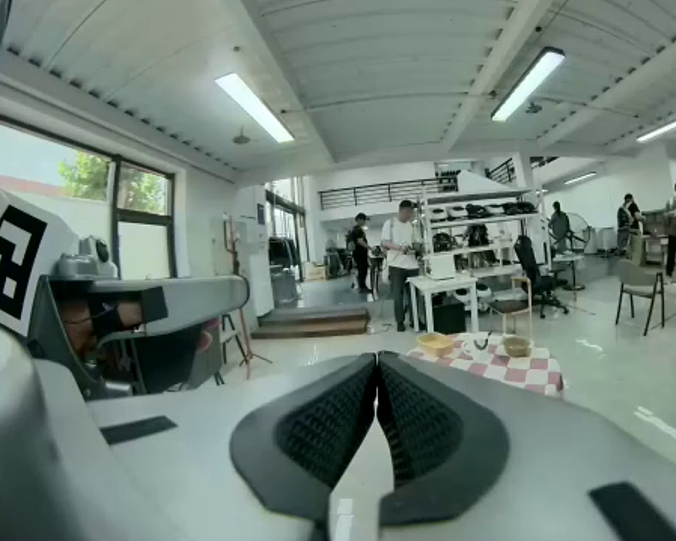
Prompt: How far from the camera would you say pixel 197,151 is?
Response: It's about 2.85 metres away.

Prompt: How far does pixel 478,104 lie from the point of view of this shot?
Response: About 1.79 metres.

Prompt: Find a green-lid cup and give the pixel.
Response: I can't answer that: there isn't a green-lid cup in the photo.

